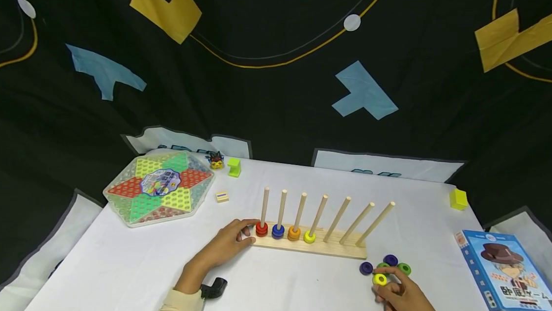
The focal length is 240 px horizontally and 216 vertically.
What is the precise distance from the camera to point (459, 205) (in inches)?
25.70

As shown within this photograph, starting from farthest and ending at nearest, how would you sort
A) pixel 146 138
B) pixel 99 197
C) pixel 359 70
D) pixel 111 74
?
pixel 146 138 → pixel 99 197 → pixel 111 74 → pixel 359 70

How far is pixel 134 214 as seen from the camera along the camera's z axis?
1.941 feet

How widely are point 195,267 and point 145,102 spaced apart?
46.3cm

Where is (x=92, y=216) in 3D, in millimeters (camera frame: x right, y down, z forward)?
(-452, 167, 584)

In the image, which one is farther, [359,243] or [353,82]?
[359,243]

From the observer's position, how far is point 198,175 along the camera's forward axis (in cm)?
69.2

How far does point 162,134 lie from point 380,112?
625 millimetres

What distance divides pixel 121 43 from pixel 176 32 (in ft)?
0.35

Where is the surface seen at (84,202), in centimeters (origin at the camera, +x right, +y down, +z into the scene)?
(-45.0, 12.4, 55.8)

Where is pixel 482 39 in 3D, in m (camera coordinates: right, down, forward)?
(0.343, -0.214, 0.402)

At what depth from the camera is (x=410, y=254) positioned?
0.56m

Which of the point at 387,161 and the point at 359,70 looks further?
the point at 387,161

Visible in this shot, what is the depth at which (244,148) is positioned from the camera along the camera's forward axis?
751mm

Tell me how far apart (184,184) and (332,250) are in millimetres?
433

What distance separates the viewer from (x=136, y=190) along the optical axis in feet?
2.09

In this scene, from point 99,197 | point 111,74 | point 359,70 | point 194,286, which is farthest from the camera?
point 99,197

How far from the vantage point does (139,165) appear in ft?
2.31

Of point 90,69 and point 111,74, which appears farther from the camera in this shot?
point 111,74

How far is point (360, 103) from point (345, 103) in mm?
31

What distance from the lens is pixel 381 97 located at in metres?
0.52

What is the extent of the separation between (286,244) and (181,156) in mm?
434

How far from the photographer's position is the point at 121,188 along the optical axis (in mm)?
642
